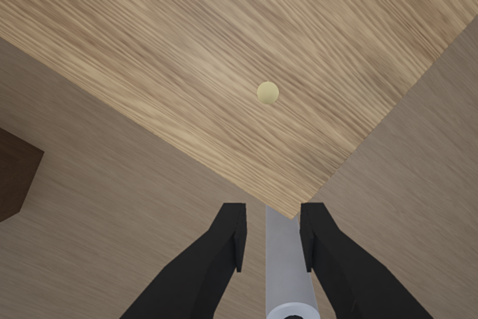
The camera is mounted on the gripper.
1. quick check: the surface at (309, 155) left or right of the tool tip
Right for the surface at (309, 155).
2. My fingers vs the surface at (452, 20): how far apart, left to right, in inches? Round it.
Close to 7 in to the right.
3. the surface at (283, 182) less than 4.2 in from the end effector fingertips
no
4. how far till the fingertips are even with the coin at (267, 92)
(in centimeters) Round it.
17 cm.
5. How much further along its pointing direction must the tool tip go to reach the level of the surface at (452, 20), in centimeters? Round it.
Roughly 17 cm.
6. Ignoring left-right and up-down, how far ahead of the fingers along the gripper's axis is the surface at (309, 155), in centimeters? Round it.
17 cm ahead.
